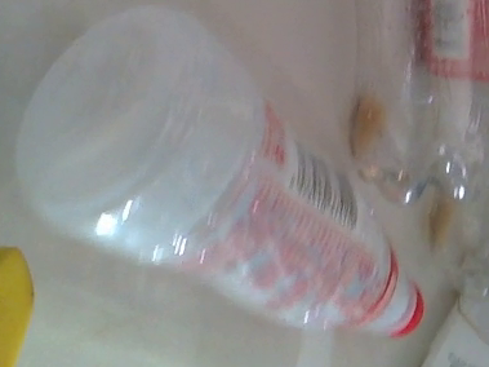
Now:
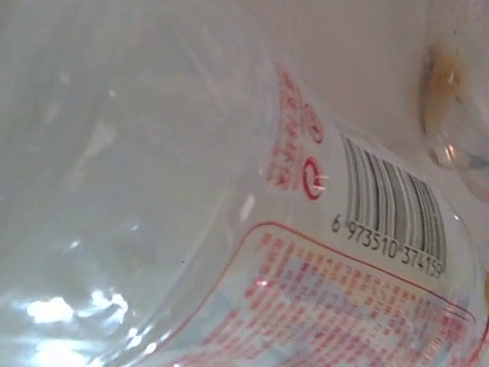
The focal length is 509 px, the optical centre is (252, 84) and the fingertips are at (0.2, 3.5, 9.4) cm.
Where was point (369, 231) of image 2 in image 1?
[309, 194]
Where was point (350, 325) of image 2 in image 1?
[300, 244]
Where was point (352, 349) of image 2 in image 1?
[302, 262]
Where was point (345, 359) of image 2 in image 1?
[298, 269]
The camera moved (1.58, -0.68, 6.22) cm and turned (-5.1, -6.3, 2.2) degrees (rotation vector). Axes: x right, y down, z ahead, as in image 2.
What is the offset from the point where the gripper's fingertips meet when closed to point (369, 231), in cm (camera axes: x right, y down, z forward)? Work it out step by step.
Same point in image 1: (309, 194)
Lens distortion: small
Corrected for the turn = (309, 194) rotated by (5.1, 6.3, -2.2) degrees = (369, 146)
Parallax in y = 146 − 231 = -85 px
Pixels from centre = 146 − 84 = 62 px
Depth = (focal length × move down − pixels from centre × move ahead) / parallax = (509 × (-0.68) − 62 × 6.22) / (-85) = (-346.12 − 385.64) / (-85) = -731.76 / (-85) = 8.6 cm
Right of the camera = (x − centre x) × depth / focal length = (369 − 252) × 8.6 / 509 = 2.0 cm
Down from the camera = (y − centre y) × depth / focal length = (231 − 84) × 8.6 / 509 = 2.5 cm
From the fingertips = (right, down, depth) − fingertips = (2.0, 2.5, 8.6) − (0.2, 3.5, 9.4) = (1.8, -1.0, -0.8) cm
Between the fingers? maybe
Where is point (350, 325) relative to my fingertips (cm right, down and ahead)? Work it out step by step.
Same point in image 1: (300, 244)
Lens distortion: small
Corrected for the turn = (300, 244) rotated by (5.1, 6.3, -2.2) degrees = (361, 195)
Parallax in y = 195 − 325 = -130 px
Pixels from centre = 195 − 84 = 111 px
Depth = (focal length × move down − pixels from centre × move ahead) / parallax = (509 × (-0.68) − 111 × 6.22) / (-130) = (-346.12 − 690.42) / (-130) = -1036.54 / (-130) = 8.0 cm
Right of the camera = (x − centre x) × depth / focal length = (350 − 252) × 8.0 / 509 = 1.5 cm
Down from the camera = (y − centre y) × depth / focal length = (325 − 84) × 8.0 / 509 = 3.8 cm
From the fingertips = (right, down, depth) − fingertips = (1.5, 3.8, 8.0) − (0.2, 3.5, 9.4) = (1.3, 0.3, -1.4) cm
Between the fingers? yes
